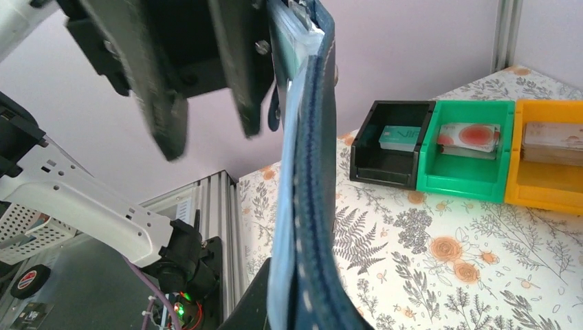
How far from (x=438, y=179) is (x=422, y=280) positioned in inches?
6.22

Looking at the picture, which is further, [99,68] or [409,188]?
[409,188]

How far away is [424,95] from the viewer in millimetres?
730

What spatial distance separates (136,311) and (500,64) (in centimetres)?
94.8

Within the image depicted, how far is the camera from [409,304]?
39.8 cm

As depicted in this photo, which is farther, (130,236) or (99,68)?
(130,236)

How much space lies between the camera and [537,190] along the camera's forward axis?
15.73 inches

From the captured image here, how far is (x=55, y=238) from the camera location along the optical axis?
751mm

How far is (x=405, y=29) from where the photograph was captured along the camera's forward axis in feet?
2.02

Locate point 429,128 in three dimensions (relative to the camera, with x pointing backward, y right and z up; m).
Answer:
(-0.505, 0.235, 0.067)

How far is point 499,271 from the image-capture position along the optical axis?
389 mm

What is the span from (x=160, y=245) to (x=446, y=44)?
697mm

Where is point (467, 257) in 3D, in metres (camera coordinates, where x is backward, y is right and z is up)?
(-0.416, 0.248, -0.127)

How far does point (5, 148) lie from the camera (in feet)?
0.98

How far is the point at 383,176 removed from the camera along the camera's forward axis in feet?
1.71

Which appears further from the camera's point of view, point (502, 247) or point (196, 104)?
point (196, 104)

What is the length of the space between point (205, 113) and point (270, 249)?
1.083 ft
